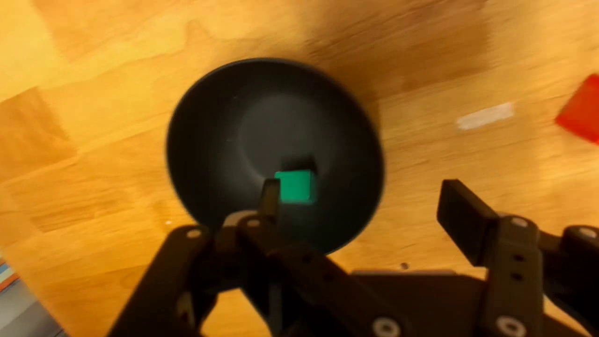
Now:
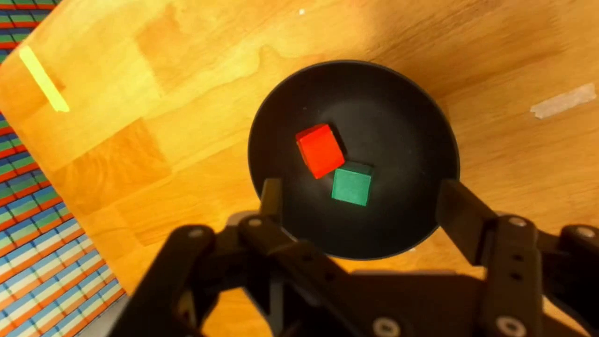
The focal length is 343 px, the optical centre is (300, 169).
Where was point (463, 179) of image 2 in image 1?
[391, 181]
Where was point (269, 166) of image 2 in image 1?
[195, 155]
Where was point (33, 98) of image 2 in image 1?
out of view
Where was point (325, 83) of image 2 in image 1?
[260, 74]
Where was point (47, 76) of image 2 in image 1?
out of view
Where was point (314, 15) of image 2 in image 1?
out of view
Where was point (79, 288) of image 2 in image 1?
out of view
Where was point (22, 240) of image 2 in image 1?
out of view
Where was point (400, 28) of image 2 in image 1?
[342, 23]
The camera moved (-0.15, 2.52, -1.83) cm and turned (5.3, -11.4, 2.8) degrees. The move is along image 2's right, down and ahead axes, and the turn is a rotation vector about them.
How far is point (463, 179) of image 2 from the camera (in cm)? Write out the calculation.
In image 1: (391, 181)
Lens distortion: small
Without the rotation = (391, 181) rotated by (-5.3, 11.4, -2.8) degrees = (472, 209)
Shift in y = 209 − 179 = 30 px
Pixels from centre = 209 − 169 = 40 px
Depth = (focal length × move down − pixels from centre × move ahead) ÷ shift = (343 × 2.52 − 40 × (-1.83)) ÷ 30 = (864.36 − (-73.2)) ÷ 30 = 937.56 ÷ 30 = 31.3 cm
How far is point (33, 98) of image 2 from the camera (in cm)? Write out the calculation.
In image 1: out of view, so can't triangulate
Depth ≈ 46.6 cm
